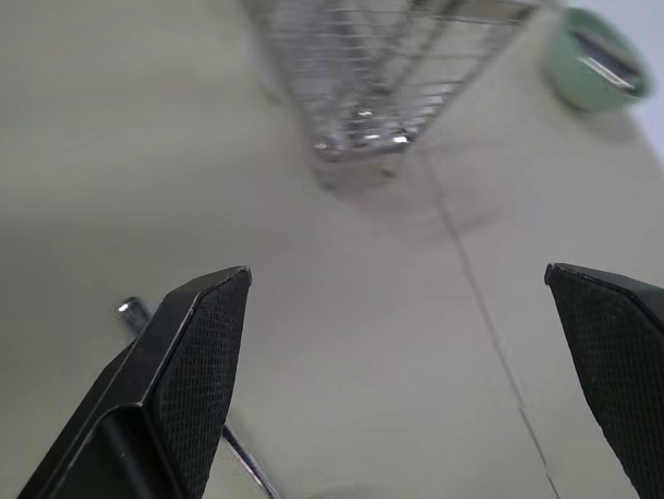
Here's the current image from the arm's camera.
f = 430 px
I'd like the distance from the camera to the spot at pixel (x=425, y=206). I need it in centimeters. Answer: Its depth is about 34.5 centimeters.
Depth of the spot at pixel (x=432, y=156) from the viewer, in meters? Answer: It's about 0.373 meters away.
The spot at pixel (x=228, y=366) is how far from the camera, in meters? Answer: Around 0.086 meters.
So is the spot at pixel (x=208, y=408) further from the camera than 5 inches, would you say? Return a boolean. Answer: False
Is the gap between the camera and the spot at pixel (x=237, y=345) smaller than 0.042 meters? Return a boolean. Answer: False
